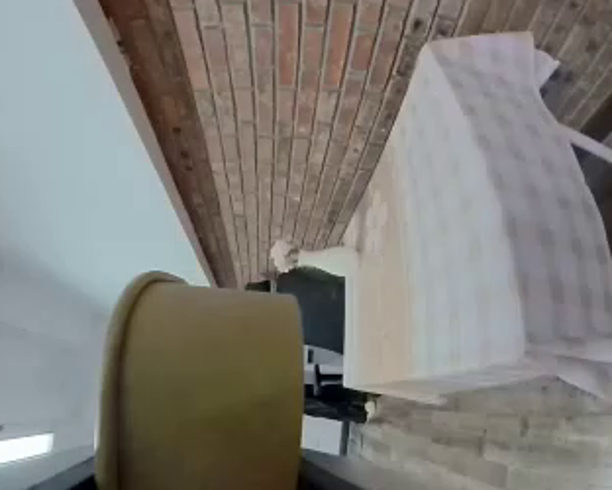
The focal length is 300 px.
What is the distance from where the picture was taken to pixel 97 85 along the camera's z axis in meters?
0.58

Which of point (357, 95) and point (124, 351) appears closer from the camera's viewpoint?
point (124, 351)

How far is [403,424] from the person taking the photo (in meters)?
1.96

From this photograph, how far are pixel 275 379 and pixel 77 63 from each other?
2.655 ft

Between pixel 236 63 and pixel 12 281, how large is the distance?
242.2cm

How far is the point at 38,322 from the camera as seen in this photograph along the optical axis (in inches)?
74.73

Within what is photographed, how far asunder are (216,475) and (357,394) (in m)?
3.02

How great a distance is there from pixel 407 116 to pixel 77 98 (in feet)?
2.66

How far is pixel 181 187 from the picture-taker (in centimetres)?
118.6

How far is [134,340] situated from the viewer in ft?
0.24

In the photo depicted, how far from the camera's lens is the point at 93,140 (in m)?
0.72

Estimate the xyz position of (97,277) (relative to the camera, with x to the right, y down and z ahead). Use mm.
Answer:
(-1496, 193, 1787)

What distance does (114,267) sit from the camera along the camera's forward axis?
161.6cm

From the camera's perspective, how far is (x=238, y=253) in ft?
5.79

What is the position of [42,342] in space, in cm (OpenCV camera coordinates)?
(-241.1, 84.8, 191.9)

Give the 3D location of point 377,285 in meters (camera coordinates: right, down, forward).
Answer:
(0.201, 0.108, 0.857)

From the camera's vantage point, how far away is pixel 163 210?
1.09m

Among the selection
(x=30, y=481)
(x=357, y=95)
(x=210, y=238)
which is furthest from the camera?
(x=210, y=238)

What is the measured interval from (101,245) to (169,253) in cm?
39.8

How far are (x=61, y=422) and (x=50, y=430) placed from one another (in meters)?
0.21

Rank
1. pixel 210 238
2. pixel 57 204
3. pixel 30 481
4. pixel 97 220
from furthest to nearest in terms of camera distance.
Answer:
pixel 210 238, pixel 97 220, pixel 57 204, pixel 30 481

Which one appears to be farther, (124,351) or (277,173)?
(277,173)

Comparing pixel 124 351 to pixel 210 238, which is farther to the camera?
pixel 210 238
